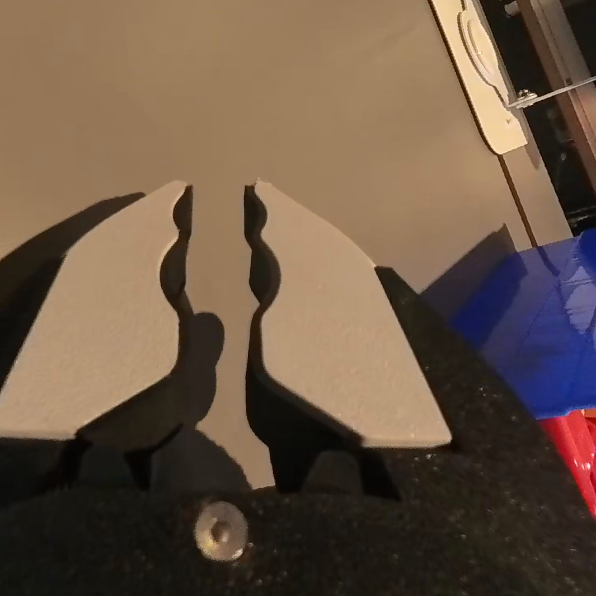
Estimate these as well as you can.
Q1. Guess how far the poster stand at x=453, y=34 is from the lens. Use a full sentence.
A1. The distance between the lens and the poster stand at x=453, y=34 is 437 millimetres.

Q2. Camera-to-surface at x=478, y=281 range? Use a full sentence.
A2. Seen from the camera, the surface at x=478, y=281 lies at a depth of 361 millimetres.

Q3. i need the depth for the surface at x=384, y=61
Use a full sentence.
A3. The distance from the camera to the surface at x=384, y=61 comes out to 316 millimetres.

